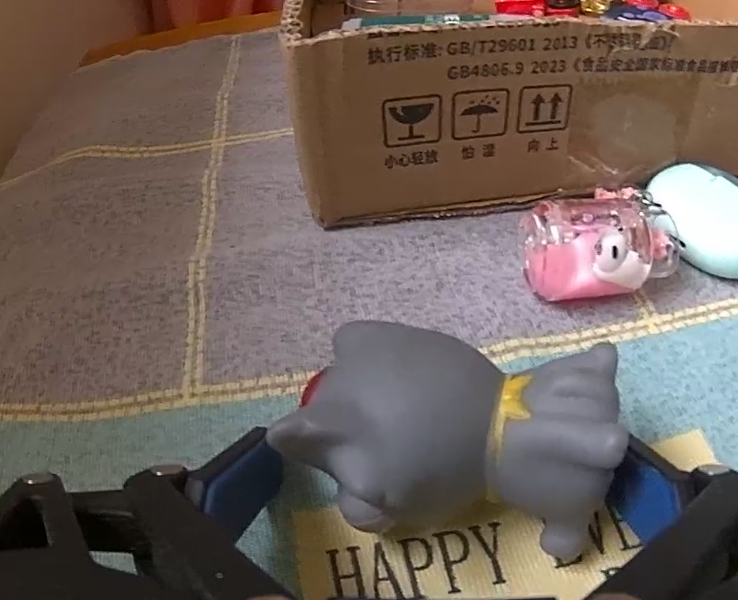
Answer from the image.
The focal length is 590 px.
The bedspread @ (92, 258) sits 22cm from the camera.
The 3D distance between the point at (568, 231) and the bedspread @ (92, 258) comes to 18cm.
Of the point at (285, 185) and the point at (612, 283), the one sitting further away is the point at (285, 185).
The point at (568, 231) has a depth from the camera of 18cm.
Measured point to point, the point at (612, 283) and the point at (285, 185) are 14cm apart.
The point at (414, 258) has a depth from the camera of 21cm.
